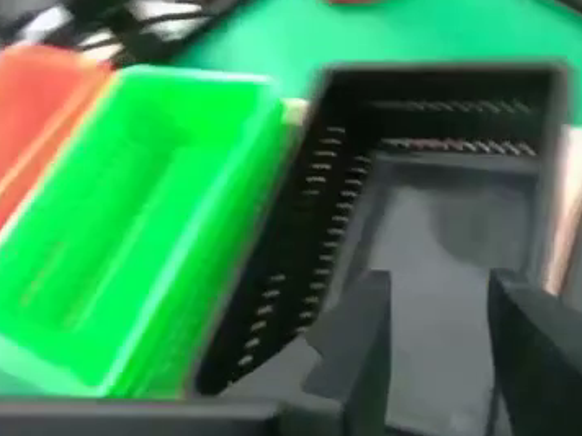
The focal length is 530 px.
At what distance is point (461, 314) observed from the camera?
0.217 meters

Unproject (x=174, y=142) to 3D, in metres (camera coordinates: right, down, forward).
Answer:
(-0.068, -0.046, 0.334)

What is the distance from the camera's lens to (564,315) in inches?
2.98

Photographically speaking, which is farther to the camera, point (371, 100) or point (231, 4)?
point (231, 4)

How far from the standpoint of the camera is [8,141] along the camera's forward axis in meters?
0.397

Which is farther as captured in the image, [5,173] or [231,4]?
[231,4]

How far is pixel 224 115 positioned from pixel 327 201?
7.8cm

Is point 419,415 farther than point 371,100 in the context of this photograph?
No

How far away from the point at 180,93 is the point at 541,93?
0.181m

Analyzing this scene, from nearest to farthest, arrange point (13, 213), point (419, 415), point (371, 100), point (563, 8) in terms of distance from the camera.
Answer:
point (419, 415)
point (371, 100)
point (13, 213)
point (563, 8)

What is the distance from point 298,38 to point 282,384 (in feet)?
1.936

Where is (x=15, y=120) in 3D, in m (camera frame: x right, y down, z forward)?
(-0.186, -0.068, 0.398)

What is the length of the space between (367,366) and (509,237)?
176 mm

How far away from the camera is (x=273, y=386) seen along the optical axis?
0.062 m

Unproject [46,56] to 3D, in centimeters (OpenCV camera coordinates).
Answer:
(-14.9, -10.1, 35.6)

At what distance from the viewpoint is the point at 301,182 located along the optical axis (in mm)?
235

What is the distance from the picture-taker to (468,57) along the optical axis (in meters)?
0.475

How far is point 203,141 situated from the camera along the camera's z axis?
319mm

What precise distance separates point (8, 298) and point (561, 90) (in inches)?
10.66

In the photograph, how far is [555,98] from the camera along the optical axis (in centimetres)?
18.3

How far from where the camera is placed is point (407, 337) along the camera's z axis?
0.224 metres

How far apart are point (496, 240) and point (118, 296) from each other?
204mm

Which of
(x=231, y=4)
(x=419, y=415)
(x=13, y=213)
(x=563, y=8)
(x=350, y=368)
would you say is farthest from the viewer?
(x=231, y=4)
